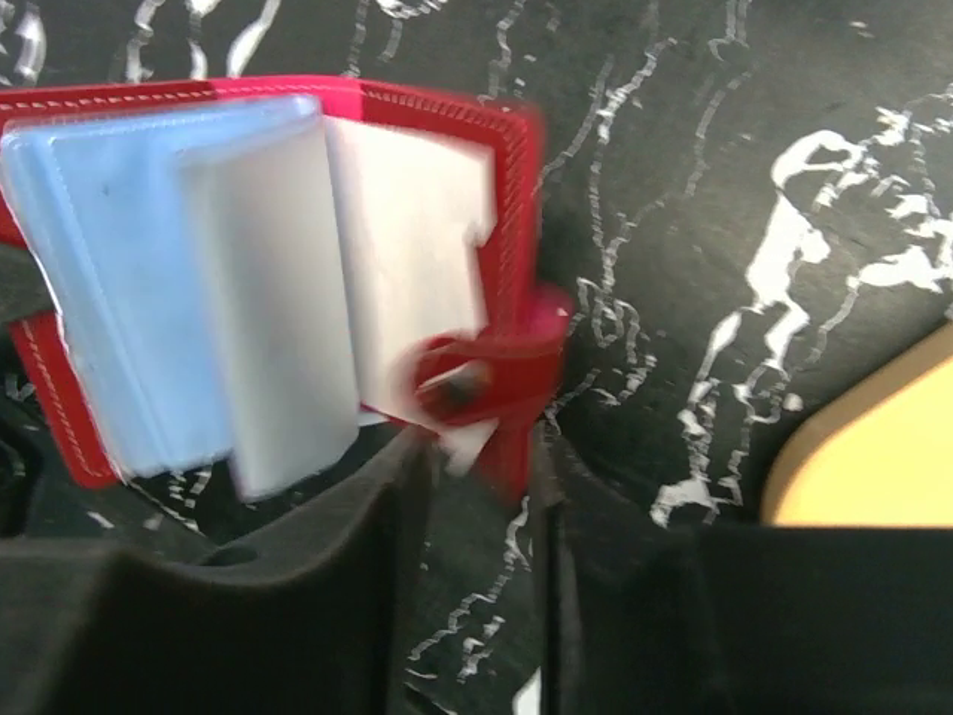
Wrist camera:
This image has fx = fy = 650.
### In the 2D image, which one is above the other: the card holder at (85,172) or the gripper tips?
The card holder at (85,172).

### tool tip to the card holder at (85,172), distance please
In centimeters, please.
10.2 cm.

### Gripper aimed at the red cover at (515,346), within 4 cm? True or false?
True.

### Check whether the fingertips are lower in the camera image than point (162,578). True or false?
False.

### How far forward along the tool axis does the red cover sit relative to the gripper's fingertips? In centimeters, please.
1.5 cm.

